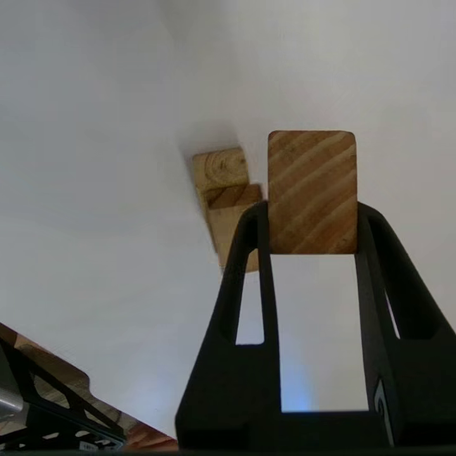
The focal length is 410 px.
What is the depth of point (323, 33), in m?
0.20
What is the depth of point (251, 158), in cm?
24.6
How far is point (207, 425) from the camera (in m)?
0.06
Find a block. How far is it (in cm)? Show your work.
Position in the image: (311, 156)
Edges: (312, 130), (312, 253)
Size in pixels = 253 - 130 = 123 px
True size ~ 3.3 cm
Distance = focal length * true size / size in pixels = 410 * 3.3 / 123 = 11.0 cm
